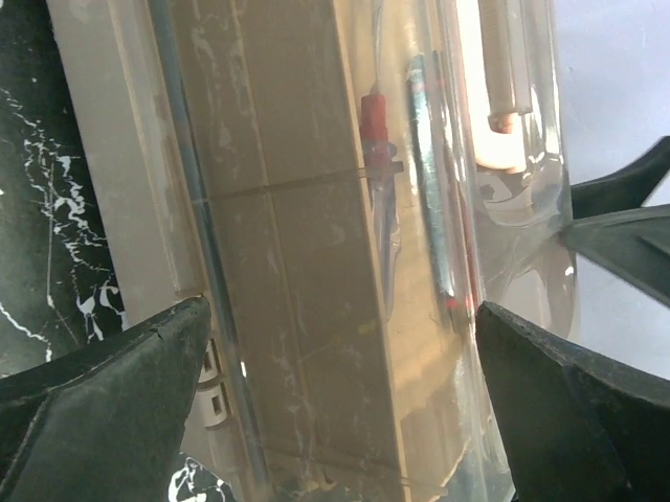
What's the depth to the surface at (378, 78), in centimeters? 12.5 cm
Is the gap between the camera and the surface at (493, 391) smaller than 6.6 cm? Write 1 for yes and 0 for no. 0
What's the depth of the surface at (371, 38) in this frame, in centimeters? 12.3 cm
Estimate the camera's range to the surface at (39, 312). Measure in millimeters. 241 mm
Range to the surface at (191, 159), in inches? 6.5 in
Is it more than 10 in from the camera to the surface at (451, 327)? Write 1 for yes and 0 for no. 0
